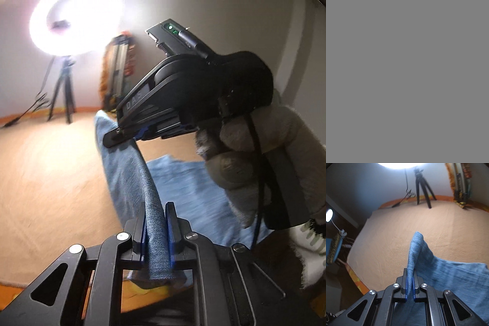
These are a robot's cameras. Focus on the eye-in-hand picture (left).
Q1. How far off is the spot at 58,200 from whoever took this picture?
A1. 20.4 cm

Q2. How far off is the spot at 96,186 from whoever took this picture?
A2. 26.1 cm

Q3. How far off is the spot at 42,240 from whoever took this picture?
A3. 14.3 cm

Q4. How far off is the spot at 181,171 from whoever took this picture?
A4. 34.5 cm

